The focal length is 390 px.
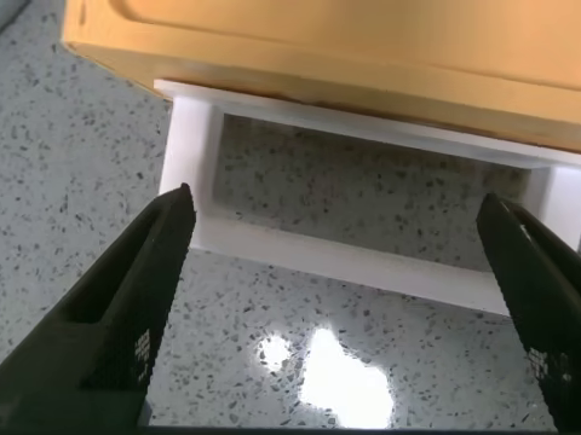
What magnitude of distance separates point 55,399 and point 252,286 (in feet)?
0.41

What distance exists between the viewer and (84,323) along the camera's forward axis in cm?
7.8

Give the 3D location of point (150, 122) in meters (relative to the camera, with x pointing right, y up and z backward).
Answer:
(-0.066, 0.045, -0.189)

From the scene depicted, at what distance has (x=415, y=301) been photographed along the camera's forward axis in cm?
17.5

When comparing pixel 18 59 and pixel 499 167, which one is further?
pixel 18 59

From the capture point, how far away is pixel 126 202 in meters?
0.19

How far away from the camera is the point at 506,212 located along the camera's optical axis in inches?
4.03

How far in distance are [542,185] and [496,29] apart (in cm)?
6.0

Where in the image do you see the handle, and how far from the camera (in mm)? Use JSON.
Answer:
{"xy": [344, 261], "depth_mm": 137}

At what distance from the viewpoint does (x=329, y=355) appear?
0.18 meters

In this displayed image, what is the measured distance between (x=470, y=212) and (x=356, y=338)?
3.02 inches

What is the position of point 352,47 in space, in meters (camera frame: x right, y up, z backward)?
(0.016, 0.043, -0.100)

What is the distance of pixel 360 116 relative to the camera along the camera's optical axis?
0.12 m

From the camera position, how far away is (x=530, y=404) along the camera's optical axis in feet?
0.56

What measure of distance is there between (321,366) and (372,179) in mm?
90

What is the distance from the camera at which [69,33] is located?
10.8cm

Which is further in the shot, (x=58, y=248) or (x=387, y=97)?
(x=58, y=248)

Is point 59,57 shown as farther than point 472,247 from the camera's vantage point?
Yes

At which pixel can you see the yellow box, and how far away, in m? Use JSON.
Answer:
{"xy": [407, 54], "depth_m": 0.098}
